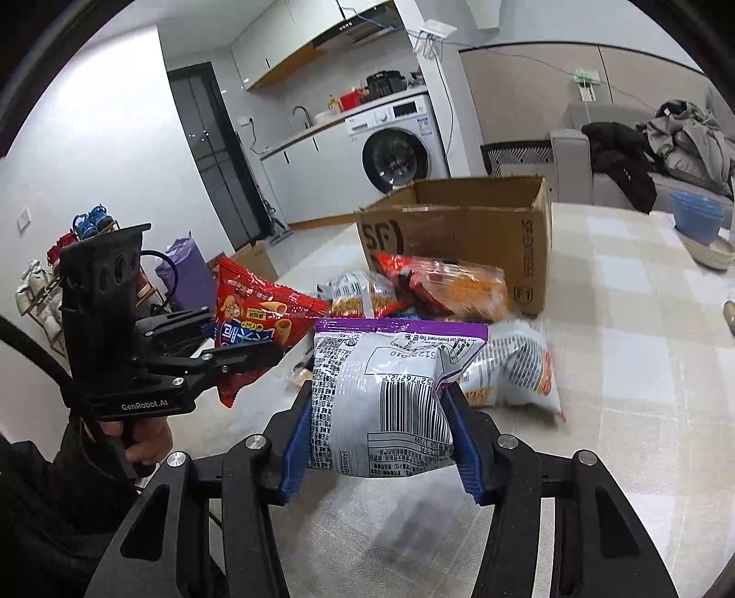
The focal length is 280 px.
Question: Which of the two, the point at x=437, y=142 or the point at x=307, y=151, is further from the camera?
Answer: the point at x=307, y=151

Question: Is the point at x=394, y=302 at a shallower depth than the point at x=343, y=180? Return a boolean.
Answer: true

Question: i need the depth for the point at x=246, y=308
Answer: 14 cm

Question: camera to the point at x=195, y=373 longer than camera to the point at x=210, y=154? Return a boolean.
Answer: false

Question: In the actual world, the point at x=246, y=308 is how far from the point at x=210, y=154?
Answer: 301 cm

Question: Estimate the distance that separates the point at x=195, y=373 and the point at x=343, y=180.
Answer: 238 cm

